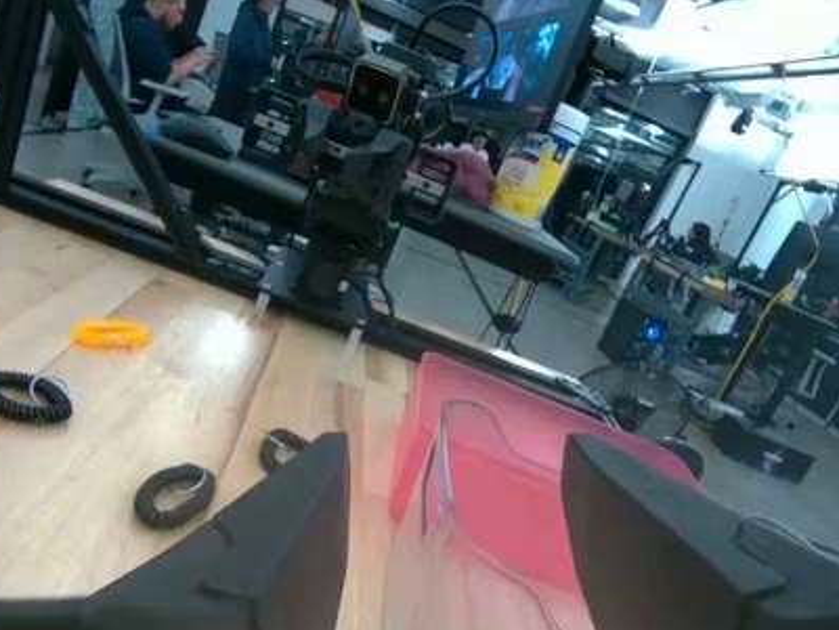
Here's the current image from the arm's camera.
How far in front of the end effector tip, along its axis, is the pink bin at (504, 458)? 28 centimeters
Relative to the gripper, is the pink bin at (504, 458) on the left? No
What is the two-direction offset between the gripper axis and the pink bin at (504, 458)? 6 centimeters right / 16 centimeters down
